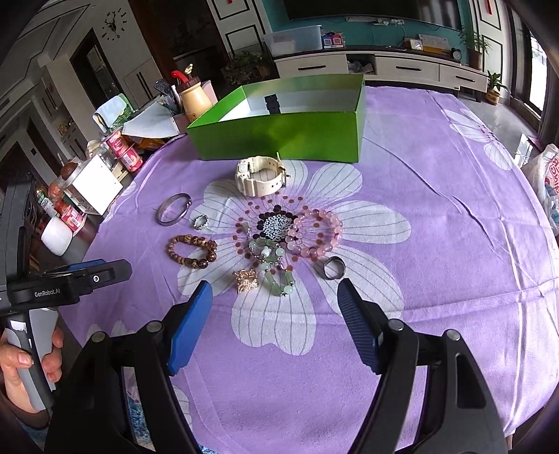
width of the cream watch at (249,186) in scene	6.1cm
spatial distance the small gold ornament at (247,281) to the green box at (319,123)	19.4cm
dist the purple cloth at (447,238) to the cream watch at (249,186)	22.7cm
